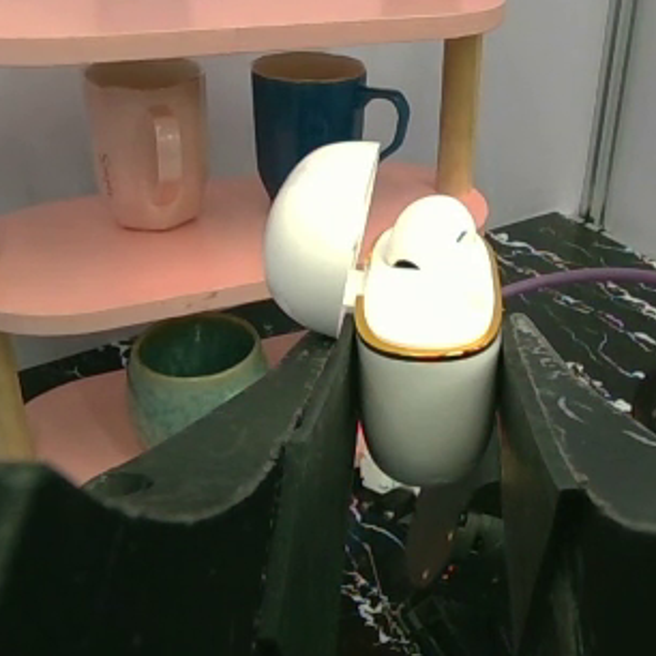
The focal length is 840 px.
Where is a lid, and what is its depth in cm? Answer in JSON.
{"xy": [316, 224], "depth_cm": 12.2}
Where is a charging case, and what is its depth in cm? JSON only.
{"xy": [425, 309], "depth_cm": 12.1}
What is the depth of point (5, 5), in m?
0.49
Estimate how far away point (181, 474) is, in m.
0.07
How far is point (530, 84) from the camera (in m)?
1.03
